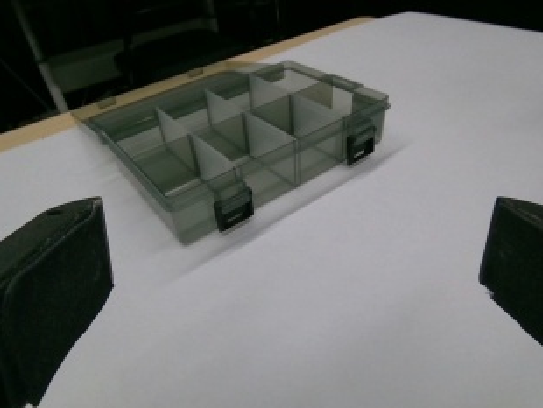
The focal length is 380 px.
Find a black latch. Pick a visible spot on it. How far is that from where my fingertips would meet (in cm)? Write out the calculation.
Where the fingertips would meet: at (304, 232), depth ~ 11.2 cm
Black latch: at (235, 207), depth ~ 24.1 cm
Forward = object depth - fingertip depth = 24.1 - 11.2 = 12.9 cm
Right of the fingertips ~ -3.1 cm
Down from the fingertips ~ -0.8 cm
Distance = sqrt(forward**2 + right**2 + down**2) = sqrt(12.9**2 + (-3.1)**2 + (-0.8)**2) = 13.3 cm
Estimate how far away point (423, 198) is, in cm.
26.3
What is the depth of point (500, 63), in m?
0.443
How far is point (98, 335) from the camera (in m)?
0.197
